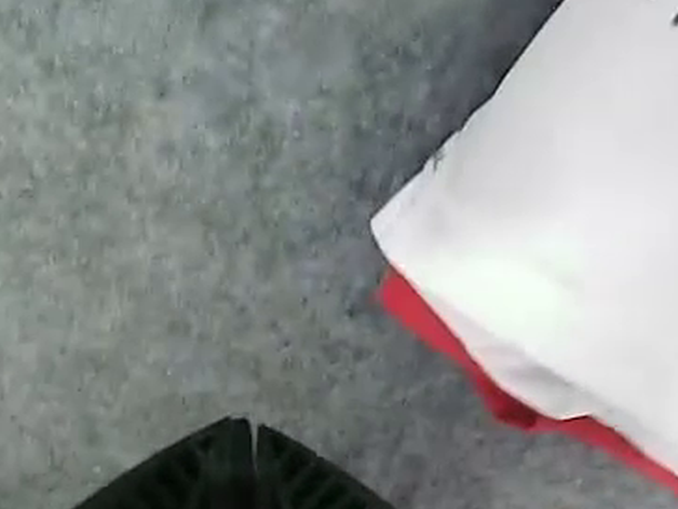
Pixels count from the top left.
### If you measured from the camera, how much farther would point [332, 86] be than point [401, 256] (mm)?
27

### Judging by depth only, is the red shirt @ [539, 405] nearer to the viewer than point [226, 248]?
yes

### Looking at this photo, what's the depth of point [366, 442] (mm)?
234

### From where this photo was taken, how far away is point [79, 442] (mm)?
232

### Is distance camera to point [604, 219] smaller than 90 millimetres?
no

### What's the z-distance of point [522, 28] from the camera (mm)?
191

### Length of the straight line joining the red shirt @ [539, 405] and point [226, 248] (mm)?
85

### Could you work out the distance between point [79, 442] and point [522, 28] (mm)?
159

